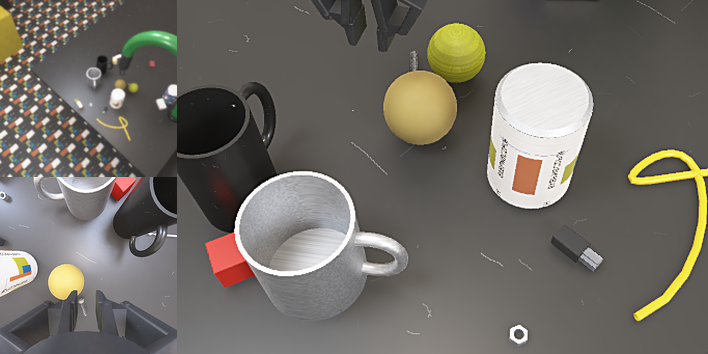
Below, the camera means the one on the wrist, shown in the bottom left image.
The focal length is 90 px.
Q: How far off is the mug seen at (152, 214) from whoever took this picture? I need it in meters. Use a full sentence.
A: Seen from the camera, the mug seen at (152, 214) lies at a depth of 0.095 m.
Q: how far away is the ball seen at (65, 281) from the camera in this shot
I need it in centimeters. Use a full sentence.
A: The ball seen at (65, 281) has a depth from the camera of 13.8 cm.
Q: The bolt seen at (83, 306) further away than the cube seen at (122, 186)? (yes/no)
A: Yes.
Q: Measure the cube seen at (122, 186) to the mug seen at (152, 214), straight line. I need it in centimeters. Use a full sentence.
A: The distance from the cube seen at (122, 186) to the mug seen at (152, 214) is 10.4 cm.
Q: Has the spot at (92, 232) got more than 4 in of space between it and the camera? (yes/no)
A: Yes.
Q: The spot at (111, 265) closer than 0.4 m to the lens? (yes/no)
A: Yes.
